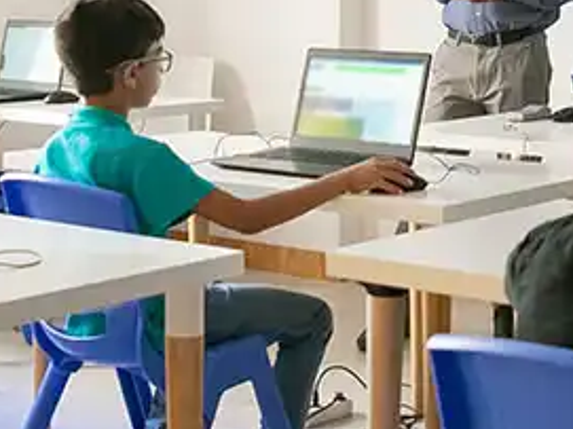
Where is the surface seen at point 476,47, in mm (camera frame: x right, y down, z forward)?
(566, -497, 5051)

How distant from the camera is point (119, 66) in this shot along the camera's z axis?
2.93 m

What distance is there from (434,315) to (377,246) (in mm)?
863

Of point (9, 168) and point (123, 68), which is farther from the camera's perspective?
point (9, 168)

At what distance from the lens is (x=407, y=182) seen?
3056mm

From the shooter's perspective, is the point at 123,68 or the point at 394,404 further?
the point at 123,68

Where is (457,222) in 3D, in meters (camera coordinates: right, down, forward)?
(0.28, 0.01, 2.76)

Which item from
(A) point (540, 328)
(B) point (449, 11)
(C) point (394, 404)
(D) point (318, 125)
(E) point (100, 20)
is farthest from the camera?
(B) point (449, 11)

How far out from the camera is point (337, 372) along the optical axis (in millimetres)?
4740

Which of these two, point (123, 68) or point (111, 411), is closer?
point (123, 68)

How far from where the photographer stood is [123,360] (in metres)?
2.95

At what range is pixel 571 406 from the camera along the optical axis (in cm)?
164

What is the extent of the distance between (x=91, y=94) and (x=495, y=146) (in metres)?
1.17

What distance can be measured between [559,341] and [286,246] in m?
4.44

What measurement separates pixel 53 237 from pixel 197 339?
12.9 inches

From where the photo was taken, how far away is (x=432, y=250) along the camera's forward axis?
93.7 inches

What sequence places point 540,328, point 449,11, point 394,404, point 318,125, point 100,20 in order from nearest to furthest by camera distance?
1. point 540,328
2. point 394,404
3. point 100,20
4. point 318,125
5. point 449,11

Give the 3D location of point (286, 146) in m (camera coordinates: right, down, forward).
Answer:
(0.00, -0.15, 3.72)

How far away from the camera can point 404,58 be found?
345 cm

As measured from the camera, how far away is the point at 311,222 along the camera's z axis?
20.4ft

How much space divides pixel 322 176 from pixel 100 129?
0.52 m

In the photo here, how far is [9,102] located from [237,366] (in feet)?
8.27

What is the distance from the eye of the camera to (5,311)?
2.07 meters
